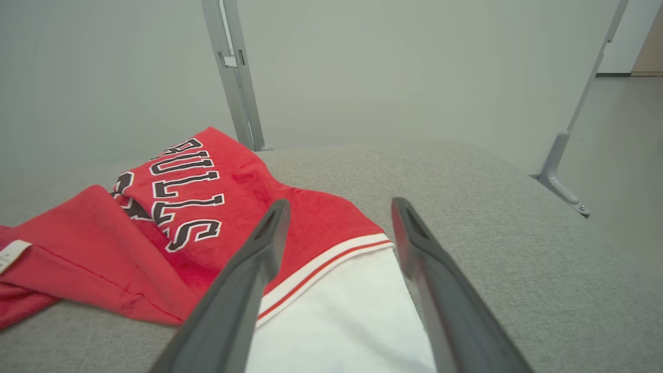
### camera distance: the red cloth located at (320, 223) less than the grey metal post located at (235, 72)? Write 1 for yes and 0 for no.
1

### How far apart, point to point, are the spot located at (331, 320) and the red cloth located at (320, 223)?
8.4 cm

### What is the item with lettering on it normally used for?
Wearing as clothing

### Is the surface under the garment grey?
Yes, it's grey

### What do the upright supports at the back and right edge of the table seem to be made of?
Metal

